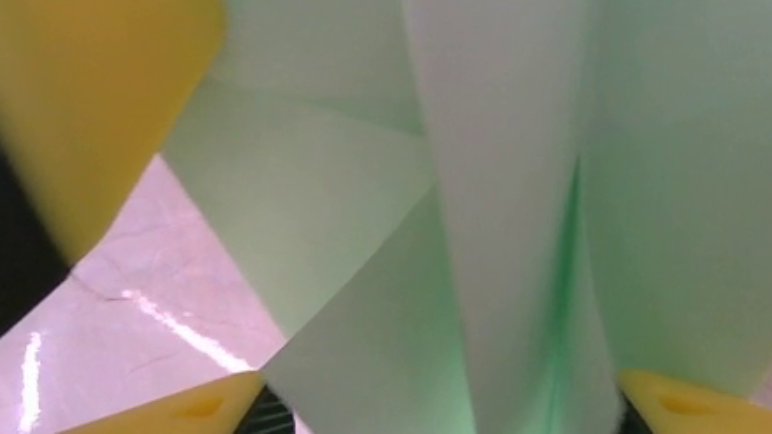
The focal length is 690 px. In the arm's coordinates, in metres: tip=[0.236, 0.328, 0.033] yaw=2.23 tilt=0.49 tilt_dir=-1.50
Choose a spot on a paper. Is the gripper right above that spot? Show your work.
Paper: pixel (507, 71)
Spot straight below the gripper: (448, 393)
Error right in the image ≈ 0.008 m
Error up in the image ≈ 0.044 m
Image right, in the arm's axes = (cos(yaw), sin(yaw)) = (cos(2.23), sin(2.23)) = (-0.612, 0.790)
Image up, in the arm's axes = (-sin(yaw), cos(yaw)) = (-0.790, -0.612)
Move = error right * image right + error up * image up = 0.008 * (-0.612, 0.790) + 0.044 * (-0.790, -0.612) = (-0.040, -0.021) m
New position = tip + move = (0.236, 0.328) + (-0.040, -0.021) = (0.196, 0.307) m
Distance to move = sqrt((-0.040)^2 + (-0.021)^2) = 0.045 m
Lined up (within 0.02 m)? 0.045 >= 0.02, so no
